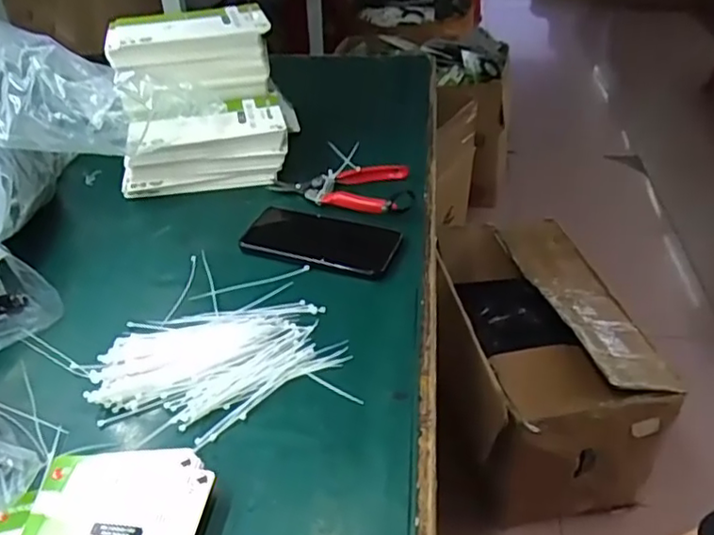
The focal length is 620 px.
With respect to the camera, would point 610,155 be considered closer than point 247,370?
No

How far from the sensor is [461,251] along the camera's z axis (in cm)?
144.3

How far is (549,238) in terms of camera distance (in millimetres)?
1399

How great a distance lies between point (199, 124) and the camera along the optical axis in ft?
2.328

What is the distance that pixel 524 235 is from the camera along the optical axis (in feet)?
4.603

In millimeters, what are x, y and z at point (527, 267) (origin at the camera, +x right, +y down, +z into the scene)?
(357, 1, 1313)

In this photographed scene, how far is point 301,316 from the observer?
555mm

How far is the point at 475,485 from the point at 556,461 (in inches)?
5.84

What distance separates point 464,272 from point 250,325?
3.164ft

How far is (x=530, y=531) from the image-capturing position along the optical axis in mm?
1191

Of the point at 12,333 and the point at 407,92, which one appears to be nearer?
the point at 12,333

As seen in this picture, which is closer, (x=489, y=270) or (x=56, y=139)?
(x=56, y=139)

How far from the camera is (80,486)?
416 mm

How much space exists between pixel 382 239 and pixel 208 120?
0.837ft

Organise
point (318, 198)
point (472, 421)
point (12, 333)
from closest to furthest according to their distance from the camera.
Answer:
point (12, 333)
point (318, 198)
point (472, 421)

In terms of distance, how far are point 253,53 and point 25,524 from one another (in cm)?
54.6

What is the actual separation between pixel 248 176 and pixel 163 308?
22.1 cm

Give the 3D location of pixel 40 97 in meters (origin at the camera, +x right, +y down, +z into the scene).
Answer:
(-0.272, -0.147, 0.539)

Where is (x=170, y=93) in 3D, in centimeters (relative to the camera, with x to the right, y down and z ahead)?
(-21.1, -19.6, 70.5)

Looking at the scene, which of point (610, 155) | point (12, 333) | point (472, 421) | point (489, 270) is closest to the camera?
point (12, 333)

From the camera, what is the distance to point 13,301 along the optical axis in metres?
0.575

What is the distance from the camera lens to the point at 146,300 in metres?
0.582

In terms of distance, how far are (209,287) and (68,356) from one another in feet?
0.436
